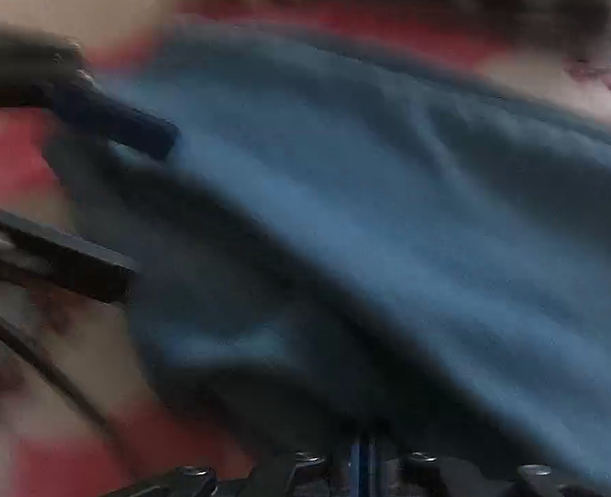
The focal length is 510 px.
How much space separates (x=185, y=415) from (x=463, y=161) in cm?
15.5

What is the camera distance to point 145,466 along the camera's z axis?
169mm

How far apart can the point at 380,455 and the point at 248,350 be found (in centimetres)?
6.2

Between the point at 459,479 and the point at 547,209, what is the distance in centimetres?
13.7

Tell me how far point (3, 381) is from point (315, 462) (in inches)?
7.58

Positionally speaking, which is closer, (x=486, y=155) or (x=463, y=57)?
(x=486, y=155)

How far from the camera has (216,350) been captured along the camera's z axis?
0.535 feet

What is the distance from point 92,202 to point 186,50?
0.136 m

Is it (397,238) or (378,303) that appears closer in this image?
(378,303)

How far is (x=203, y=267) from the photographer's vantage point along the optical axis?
19.0 cm

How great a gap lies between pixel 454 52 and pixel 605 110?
11.5 centimetres

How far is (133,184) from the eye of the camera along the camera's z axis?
230mm

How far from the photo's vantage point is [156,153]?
219mm

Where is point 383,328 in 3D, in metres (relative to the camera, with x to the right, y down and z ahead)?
(0.022, 0.023, 0.146)

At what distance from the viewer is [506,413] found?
0.402 ft

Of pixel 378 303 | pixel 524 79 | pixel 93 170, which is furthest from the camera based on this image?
pixel 524 79

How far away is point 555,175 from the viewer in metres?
0.192

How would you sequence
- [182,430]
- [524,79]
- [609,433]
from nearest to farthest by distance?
[609,433], [182,430], [524,79]

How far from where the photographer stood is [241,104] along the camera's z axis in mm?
276

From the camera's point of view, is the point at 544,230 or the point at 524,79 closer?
the point at 544,230

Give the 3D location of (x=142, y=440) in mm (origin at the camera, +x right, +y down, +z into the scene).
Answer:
(-62, 69, 177)

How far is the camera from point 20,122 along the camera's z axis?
17.35 inches

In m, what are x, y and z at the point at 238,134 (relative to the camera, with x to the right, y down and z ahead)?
(-0.034, -0.057, 0.254)
